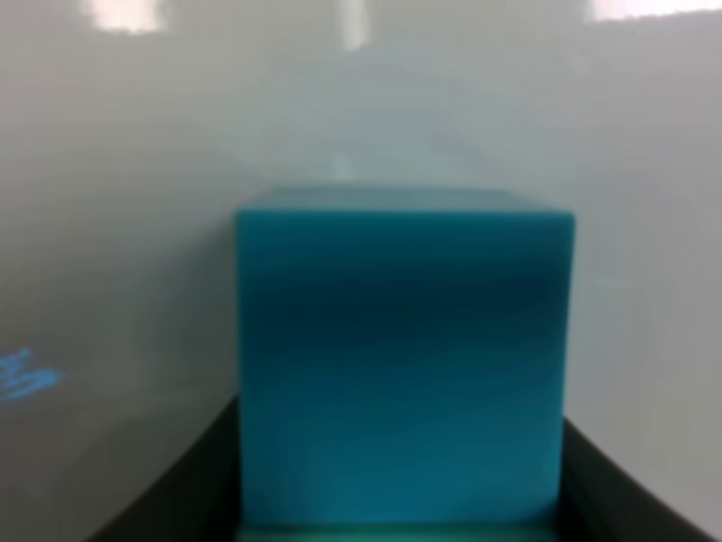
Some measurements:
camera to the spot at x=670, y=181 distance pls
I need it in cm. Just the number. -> 46.1
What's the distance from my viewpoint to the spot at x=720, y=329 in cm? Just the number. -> 48.7
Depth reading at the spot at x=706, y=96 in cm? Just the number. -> 44.7
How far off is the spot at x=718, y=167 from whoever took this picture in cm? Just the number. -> 45.9
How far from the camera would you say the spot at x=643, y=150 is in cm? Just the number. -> 45.4
